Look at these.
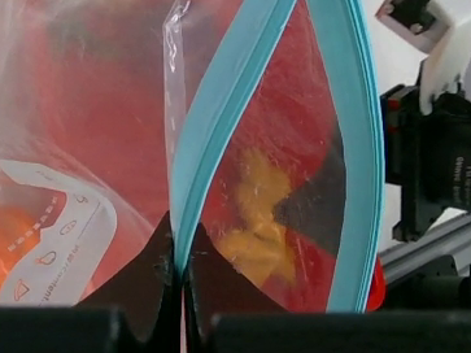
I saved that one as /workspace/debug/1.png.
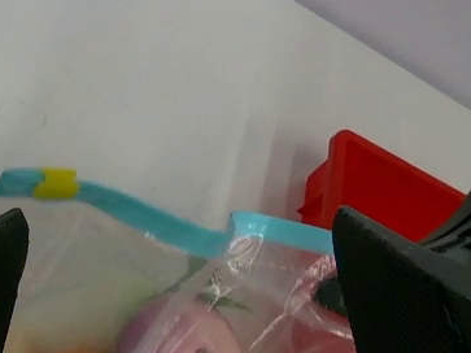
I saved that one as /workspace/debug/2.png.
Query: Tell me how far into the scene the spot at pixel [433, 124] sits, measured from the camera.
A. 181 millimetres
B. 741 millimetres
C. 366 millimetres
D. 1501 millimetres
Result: B.
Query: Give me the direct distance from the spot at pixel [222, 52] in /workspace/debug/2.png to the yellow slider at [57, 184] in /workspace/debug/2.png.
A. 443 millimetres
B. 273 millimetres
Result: B.
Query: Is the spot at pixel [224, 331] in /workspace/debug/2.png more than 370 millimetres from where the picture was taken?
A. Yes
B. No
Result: B.
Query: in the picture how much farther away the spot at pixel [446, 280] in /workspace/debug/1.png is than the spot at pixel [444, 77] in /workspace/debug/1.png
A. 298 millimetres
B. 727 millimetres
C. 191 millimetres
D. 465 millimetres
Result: A.
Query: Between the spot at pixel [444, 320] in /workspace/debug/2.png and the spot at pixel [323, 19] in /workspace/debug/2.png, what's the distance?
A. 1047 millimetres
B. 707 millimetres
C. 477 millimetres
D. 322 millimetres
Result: B.
